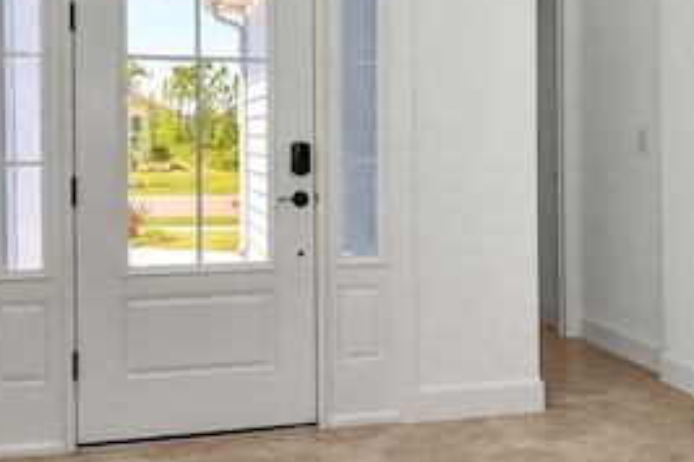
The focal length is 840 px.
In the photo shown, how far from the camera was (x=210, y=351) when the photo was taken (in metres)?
3.32

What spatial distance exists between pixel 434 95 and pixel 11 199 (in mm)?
1686

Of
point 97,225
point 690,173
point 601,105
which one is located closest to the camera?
point 97,225

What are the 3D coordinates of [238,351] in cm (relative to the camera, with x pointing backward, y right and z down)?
(-335, -43, 47)

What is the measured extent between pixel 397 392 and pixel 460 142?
1068 mm

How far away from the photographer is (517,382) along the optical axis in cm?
362

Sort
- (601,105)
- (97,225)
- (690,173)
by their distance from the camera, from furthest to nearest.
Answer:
1. (601,105)
2. (690,173)
3. (97,225)

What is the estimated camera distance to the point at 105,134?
3.14m

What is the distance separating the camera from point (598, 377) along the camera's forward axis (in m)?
4.15

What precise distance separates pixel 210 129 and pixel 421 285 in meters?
1.07

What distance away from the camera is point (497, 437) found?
3.33m

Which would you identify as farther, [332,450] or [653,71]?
[653,71]

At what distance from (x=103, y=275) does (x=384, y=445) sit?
124 cm

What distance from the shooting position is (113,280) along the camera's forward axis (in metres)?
3.19

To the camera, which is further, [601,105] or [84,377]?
[601,105]

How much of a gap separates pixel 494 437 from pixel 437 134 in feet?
4.03

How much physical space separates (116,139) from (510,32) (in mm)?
1669

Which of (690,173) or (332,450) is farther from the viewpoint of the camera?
(690,173)

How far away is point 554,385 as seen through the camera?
13.2 ft

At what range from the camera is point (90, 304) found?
3174mm

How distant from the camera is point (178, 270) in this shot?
326cm

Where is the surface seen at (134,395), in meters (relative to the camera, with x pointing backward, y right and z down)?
(-3.25, -0.81, 0.62)

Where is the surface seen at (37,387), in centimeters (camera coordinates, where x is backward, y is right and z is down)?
(-315, -114, 57)
